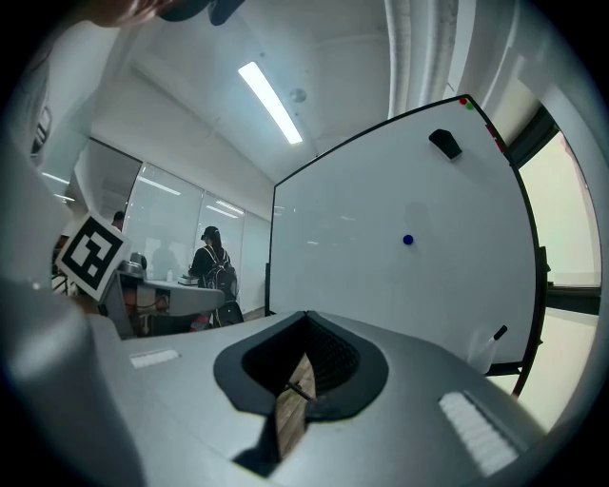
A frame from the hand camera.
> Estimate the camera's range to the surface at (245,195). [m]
3.01
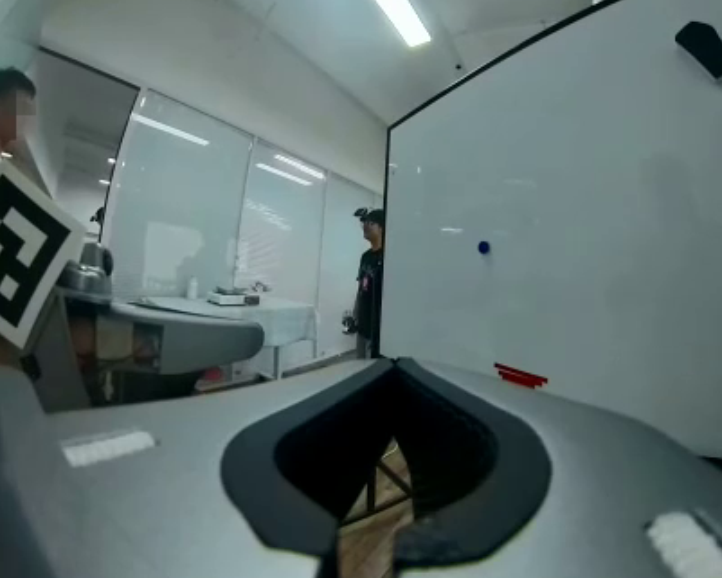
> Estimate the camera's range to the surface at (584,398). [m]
0.42
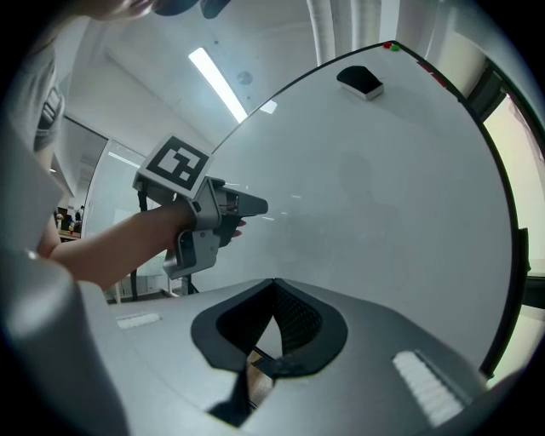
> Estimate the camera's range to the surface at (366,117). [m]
0.18
